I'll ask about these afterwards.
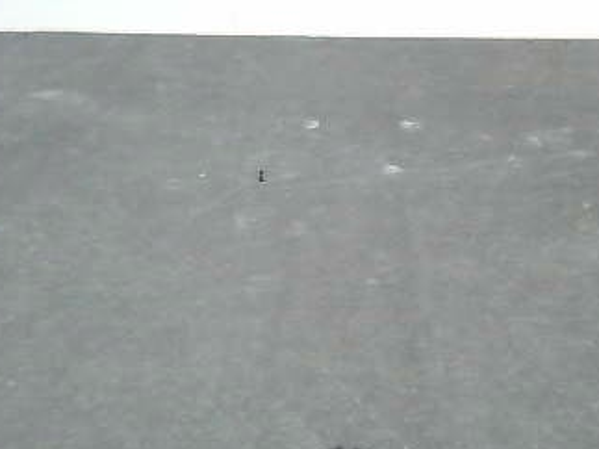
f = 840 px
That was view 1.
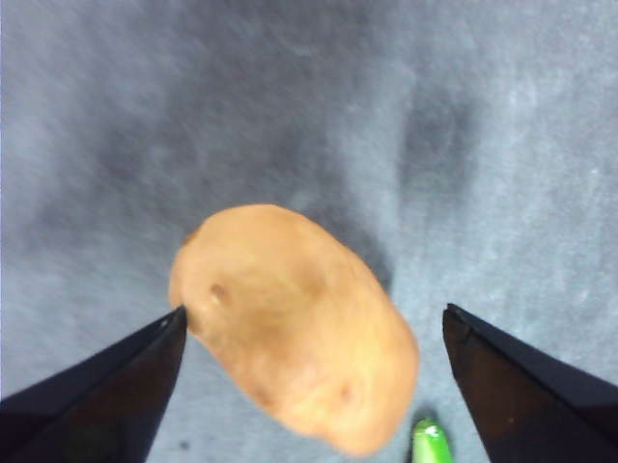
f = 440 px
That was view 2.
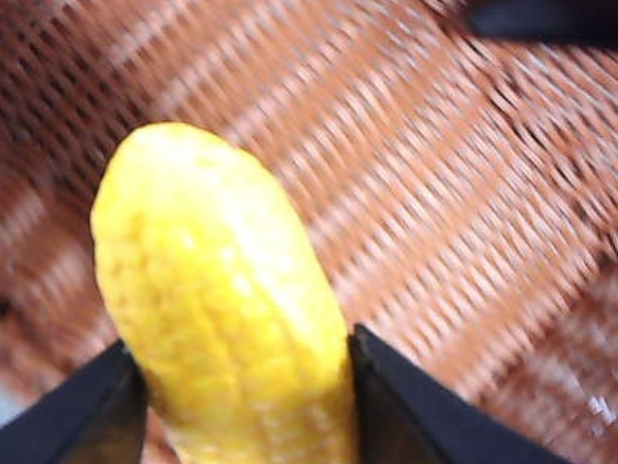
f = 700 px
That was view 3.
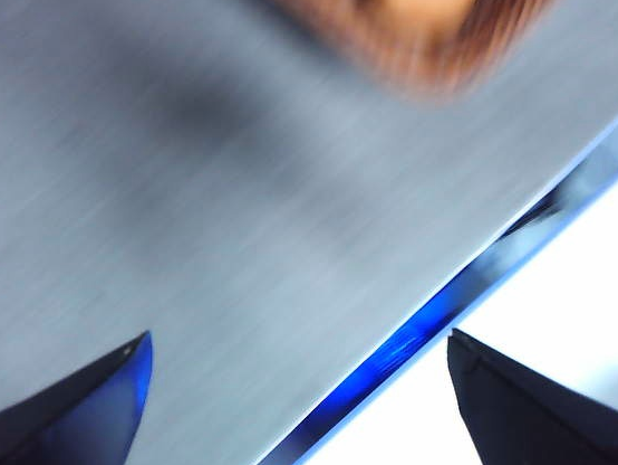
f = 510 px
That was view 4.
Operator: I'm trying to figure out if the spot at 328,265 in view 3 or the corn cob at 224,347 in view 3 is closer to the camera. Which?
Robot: The corn cob at 224,347 in view 3.
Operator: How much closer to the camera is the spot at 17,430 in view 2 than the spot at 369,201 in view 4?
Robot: 29.0 cm.
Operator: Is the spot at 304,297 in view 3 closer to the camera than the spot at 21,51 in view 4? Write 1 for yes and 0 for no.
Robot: 1
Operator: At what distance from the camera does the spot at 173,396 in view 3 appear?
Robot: 13.4 cm.
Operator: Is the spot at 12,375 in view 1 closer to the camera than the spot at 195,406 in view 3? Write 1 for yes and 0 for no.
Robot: 0
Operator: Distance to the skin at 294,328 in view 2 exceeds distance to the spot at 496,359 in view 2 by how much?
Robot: 2.3 cm.
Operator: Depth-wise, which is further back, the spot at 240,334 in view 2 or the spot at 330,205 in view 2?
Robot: The spot at 330,205 in view 2.
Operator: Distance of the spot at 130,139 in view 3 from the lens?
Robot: 12.7 cm.
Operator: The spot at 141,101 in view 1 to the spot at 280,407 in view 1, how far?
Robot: 34.5 cm.
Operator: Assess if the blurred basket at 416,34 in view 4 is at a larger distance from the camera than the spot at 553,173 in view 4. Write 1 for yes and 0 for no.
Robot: 0
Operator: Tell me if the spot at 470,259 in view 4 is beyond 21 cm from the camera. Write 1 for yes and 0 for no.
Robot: 1
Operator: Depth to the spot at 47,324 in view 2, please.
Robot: 15.6 cm.
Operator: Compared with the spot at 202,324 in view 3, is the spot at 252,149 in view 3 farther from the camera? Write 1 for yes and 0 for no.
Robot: 1
